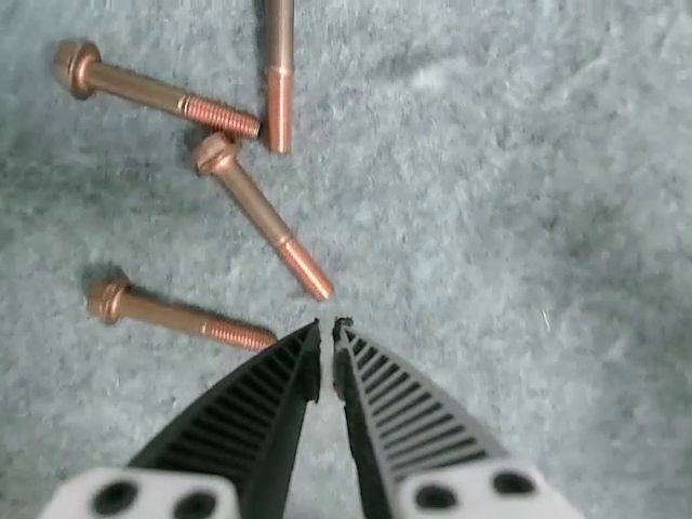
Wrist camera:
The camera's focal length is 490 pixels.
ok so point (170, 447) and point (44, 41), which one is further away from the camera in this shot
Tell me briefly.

Point (44, 41), I'd say.

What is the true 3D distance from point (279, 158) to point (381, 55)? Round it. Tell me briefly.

I get 5 cm.

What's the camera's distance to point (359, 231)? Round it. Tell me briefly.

Depth: 19 cm.

